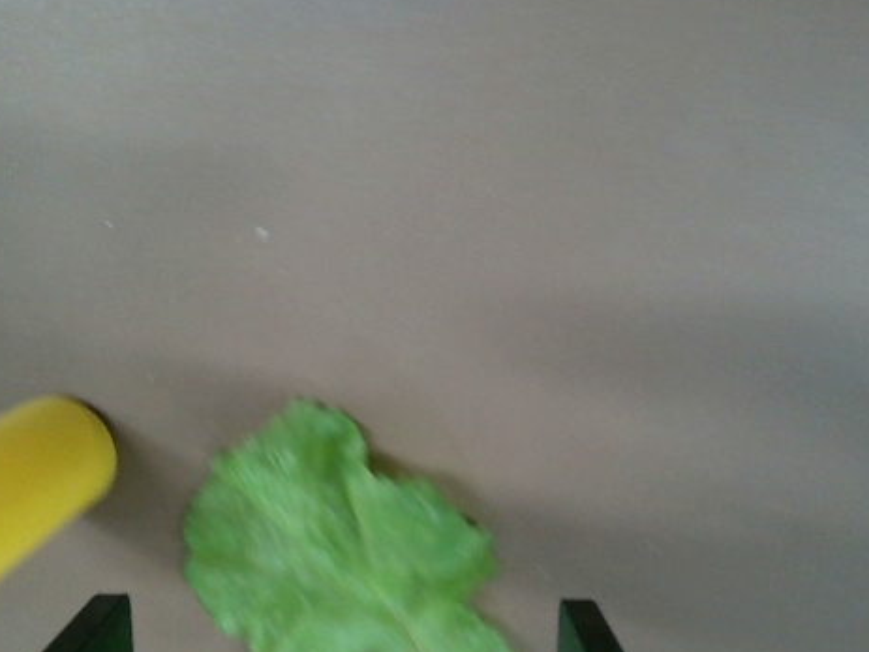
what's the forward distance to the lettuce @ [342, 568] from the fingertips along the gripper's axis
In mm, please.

114

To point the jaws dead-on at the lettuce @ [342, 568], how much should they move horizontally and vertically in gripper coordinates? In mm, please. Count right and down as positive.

[-10, 38]

